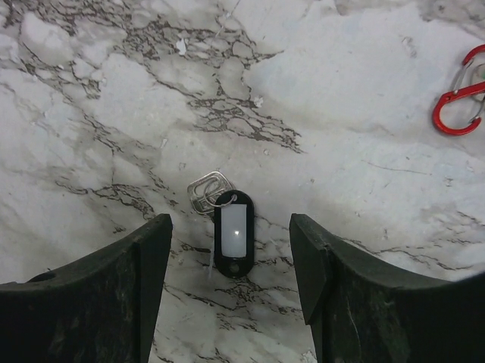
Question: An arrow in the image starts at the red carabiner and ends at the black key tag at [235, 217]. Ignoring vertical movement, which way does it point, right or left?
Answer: left

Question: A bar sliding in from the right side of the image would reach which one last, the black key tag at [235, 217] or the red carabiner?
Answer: the black key tag

